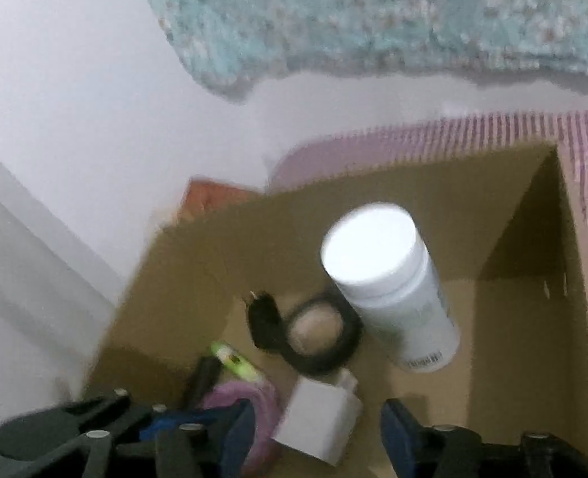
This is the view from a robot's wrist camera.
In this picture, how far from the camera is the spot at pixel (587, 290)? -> It's roughly 12.7 cm from the lens.
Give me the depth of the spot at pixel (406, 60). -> Roughly 80.5 cm from the viewpoint.
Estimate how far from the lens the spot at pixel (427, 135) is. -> Depth: 42.5 cm.
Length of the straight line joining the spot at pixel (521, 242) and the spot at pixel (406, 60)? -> Roughly 68.6 cm.
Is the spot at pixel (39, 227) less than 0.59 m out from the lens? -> no
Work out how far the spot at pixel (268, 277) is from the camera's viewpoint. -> Estimated at 35.1 cm.
